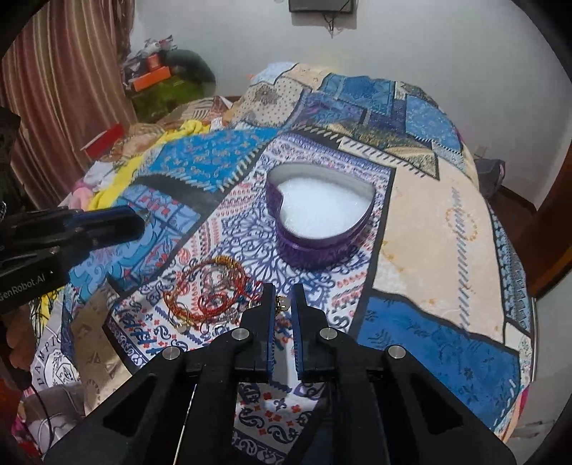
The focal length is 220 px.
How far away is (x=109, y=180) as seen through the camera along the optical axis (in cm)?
60.8

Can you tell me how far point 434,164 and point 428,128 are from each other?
37.6 cm

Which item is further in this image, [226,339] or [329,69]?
[329,69]

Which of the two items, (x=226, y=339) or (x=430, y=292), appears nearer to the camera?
(x=226, y=339)

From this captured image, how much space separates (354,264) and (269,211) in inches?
3.61

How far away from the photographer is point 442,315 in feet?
0.436

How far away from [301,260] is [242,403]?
0.352 feet

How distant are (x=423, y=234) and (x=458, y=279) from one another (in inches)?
2.42

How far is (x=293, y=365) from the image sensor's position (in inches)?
4.49

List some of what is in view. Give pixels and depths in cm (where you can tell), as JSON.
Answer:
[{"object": "curtain", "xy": [60, 89]}, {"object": "bedspread", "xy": [429, 233], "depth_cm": 19.6}, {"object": "small gold ring", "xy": [282, 303]}]

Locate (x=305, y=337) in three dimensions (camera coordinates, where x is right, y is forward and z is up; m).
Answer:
(0.011, 0.078, -0.039)

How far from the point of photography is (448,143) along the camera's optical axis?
467mm

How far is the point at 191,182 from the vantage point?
0.814ft

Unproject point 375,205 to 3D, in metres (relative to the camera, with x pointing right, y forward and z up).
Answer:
(0.105, 0.221, 0.033)

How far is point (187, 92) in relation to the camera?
1.370 meters

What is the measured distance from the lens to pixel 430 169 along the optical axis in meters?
0.269

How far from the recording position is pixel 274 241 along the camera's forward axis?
187 mm

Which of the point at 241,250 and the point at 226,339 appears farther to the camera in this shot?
the point at 241,250
